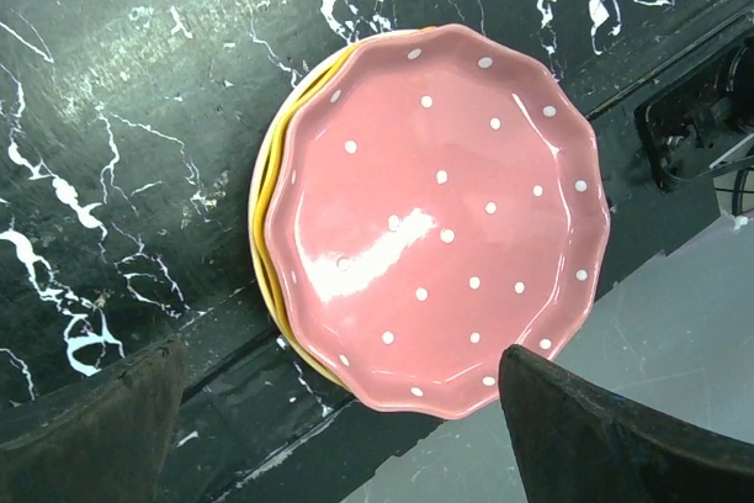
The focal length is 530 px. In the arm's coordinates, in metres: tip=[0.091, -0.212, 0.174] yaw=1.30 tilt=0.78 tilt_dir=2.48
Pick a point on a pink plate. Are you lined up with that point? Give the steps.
Pink plate: at (439, 222)
Going straight down, the gripper lands at: (241, 277)
Offset right in the picture ≈ 0.097 m
Offset up in the picture ≈ 0.031 m
Picture right, in the arm's axes = (cos(yaw), sin(yaw)) = (cos(1.30), sin(1.30)) = (0.267, 0.964)
Picture up, in the arm's axes = (-sin(yaw), cos(yaw)) = (-0.964, 0.267)
Move = offset right * picture right + offset up * picture up = 0.097 * (0.267, 0.964) + 0.031 * (-0.964, 0.267) = (-0.004, 0.102) m
Goal = tip + move = (0.091, -0.212) + (-0.004, 0.102) = (0.087, -0.110) m
Length of the move = sqrt((-0.004)^2 + 0.102^2) = 0.102 m
Lined up (within 0.02 m)? 0.102 >= 0.02, so no
